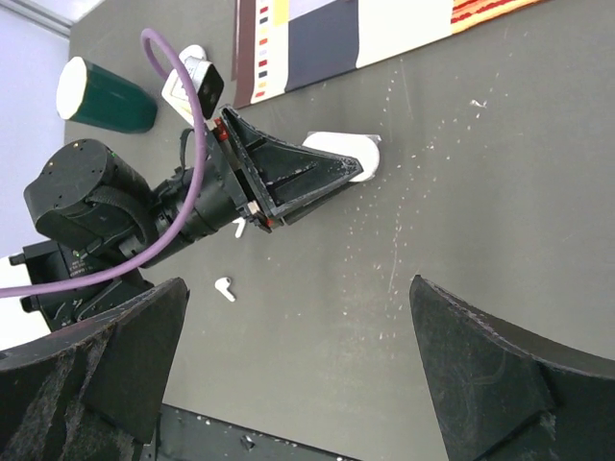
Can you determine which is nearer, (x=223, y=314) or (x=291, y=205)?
(x=291, y=205)

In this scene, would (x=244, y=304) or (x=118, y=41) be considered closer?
(x=244, y=304)

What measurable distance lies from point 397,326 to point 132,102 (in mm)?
474

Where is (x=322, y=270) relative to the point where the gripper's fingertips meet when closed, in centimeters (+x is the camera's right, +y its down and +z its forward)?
(1.9, 1.7, 23.7)

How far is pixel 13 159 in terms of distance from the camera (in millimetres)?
736

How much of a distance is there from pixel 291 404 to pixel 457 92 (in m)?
0.34

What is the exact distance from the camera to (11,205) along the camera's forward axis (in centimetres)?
72.6

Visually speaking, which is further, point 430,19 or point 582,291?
point 430,19

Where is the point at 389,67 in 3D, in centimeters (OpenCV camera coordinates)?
(7.9, -16.0, 36.0)

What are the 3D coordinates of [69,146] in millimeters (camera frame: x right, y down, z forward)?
(-162, -60, 254)

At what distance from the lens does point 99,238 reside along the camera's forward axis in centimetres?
26.0

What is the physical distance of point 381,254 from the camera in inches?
13.77

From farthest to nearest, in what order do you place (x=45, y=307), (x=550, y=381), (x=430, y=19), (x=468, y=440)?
(x=430, y=19)
(x=45, y=307)
(x=468, y=440)
(x=550, y=381)

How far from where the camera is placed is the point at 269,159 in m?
0.30

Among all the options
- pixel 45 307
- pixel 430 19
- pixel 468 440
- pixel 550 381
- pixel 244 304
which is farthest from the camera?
pixel 244 304

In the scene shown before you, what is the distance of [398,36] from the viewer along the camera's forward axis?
13.97 inches

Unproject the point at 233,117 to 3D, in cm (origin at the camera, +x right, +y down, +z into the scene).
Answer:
(-5.8, -9.2, 29.8)

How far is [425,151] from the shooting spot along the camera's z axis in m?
0.33

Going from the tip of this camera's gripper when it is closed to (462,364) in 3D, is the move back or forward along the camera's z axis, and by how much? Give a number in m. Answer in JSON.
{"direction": "back", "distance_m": 0.048}

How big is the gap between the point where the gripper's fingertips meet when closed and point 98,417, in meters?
0.08

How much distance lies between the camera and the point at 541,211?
280 mm

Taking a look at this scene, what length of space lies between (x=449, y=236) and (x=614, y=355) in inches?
5.32

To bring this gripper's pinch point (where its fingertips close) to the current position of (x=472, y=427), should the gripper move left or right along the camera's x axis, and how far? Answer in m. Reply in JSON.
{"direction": "right", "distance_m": 0.046}

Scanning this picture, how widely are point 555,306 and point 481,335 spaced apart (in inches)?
8.99

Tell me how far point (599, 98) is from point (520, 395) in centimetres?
28.4

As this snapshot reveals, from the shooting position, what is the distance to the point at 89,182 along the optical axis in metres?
0.23

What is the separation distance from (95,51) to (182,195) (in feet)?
2.02
